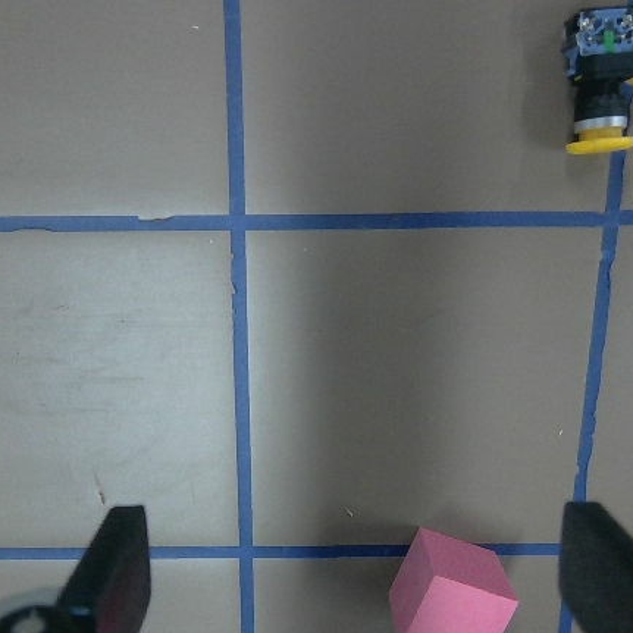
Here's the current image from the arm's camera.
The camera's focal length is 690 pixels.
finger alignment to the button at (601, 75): 14.9 cm to the right, 14.3 cm up
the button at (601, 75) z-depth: 38.5 cm
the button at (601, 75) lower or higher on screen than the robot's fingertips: higher
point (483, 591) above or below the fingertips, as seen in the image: below
